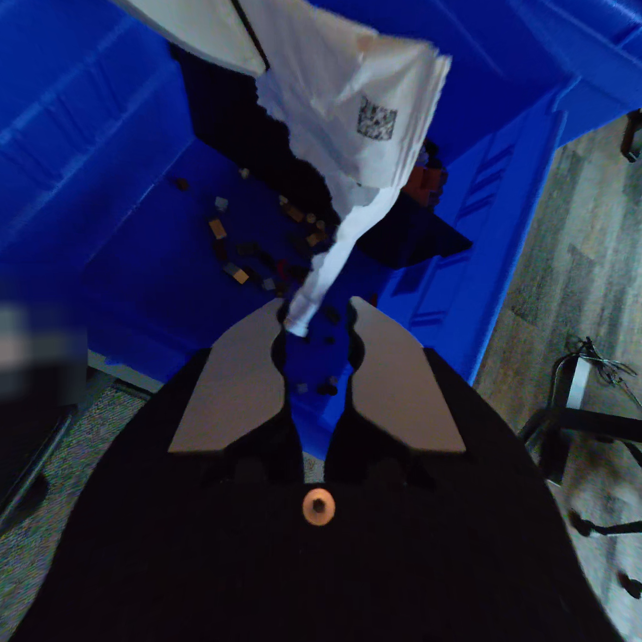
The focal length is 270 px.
Q1. How far does the camera sit from the surface at x=631, y=358?
a) 1374 millimeters
b) 959 millimeters
A1. a

Q2. Give me the depth of the surface at x=479, y=425.
a) 68 millimeters
b) 113 millimeters
A2. a

Q3. Which object has the greater depth, the surface at x=529, y=271 or the surface at x=204, y=222?
a) the surface at x=529, y=271
b) the surface at x=204, y=222
A3. a

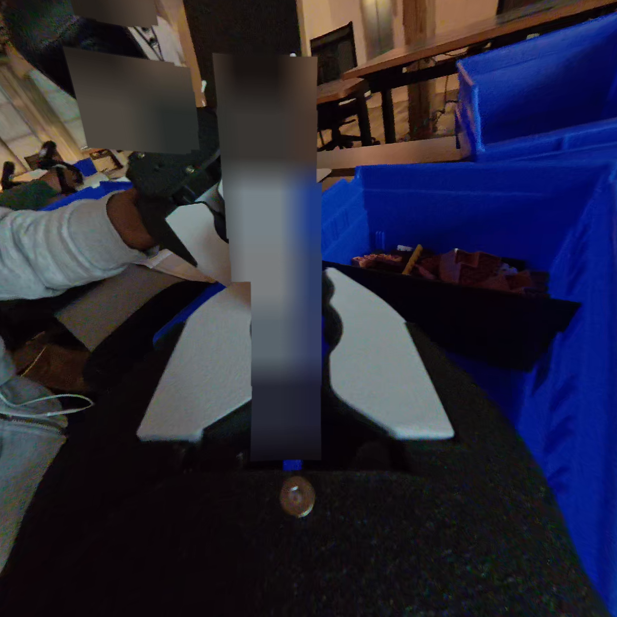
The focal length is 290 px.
Q4. How far does the camera sit from the surface at x=447, y=272?
a) 1040 millimeters
b) 287 millimeters
c) 1979 millimeters
d) 546 millimeters
A4. b

Q5. Give me the depth of the surface at x=556, y=317.
a) 584 millimeters
b) 322 millimeters
c) 178 millimeters
d) 1059 millimeters
A5. c

Q6. Which object has the greater depth, the surface at x=507, y=382 or the surface at x=529, y=235?
a) the surface at x=507, y=382
b) the surface at x=529, y=235
A6. b

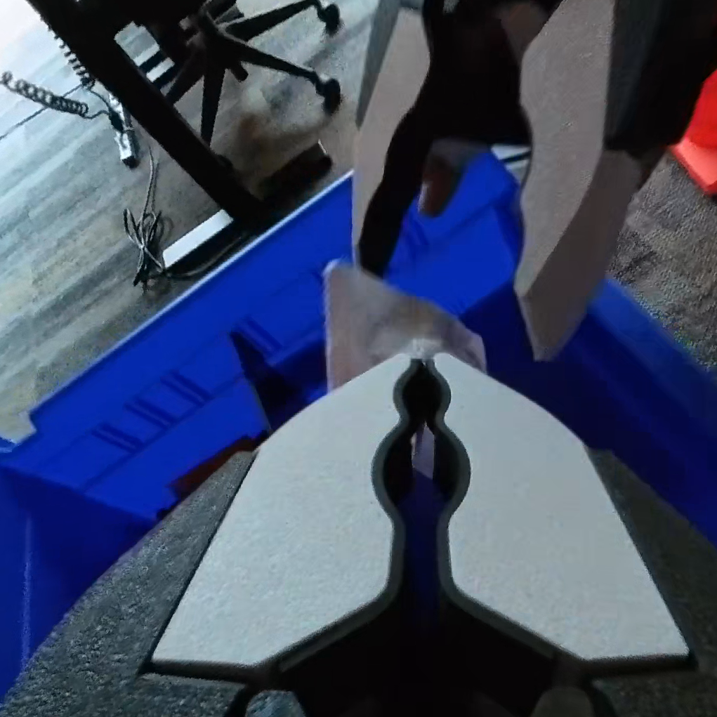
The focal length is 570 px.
Q7. How far does the camera sit from the surface at x=36, y=118?
a) 2790 millimeters
b) 1389 millimeters
A7. a

Q8. Give me the depth of the surface at x=676, y=541.
a) 72 millimeters
b) 43 millimeters
A8. a

Q9. Which object has the greater depth, the surface at x=698, y=18 or the surface at x=170, y=192?
a) the surface at x=698, y=18
b) the surface at x=170, y=192
A9. b

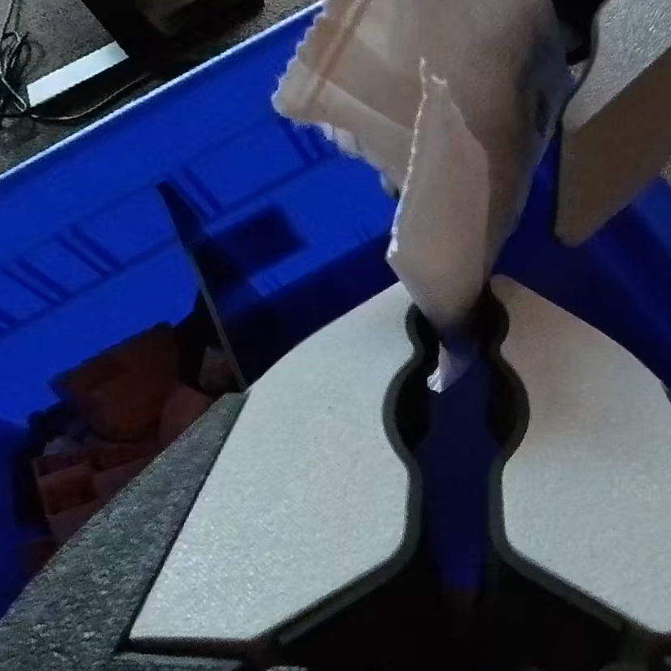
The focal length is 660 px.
Q10. How far does the camera sit from the surface at x=336, y=347?
a) 106 millimeters
b) 156 millimeters
A10. a

Q11. Give me the depth of the surface at x=124, y=297.
a) 145 millimeters
b) 295 millimeters
A11. b

Q12. Which object has the greater depth, the surface at x=269, y=97 or the surface at x=365, y=559?
a) the surface at x=269, y=97
b) the surface at x=365, y=559
A12. a

